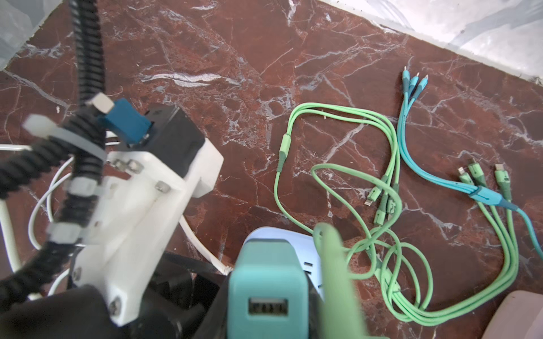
### What is the direct line distance between the teal plug at pixel 264,276 and the point at 170,323 in mm? Return JSON.
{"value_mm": 42}

### Tell me the distance from the viewpoint to the point at 349,107. Report lengths in mm. Return JSON.
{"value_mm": 236}

### In this picture, how far from the camera is the teal plug at pixel 264,276 in mm? Return JSON.
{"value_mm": 66}

### What depth would a depth sensor at the camera report for the point at 425,184 in mm? Return JSON.
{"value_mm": 219}

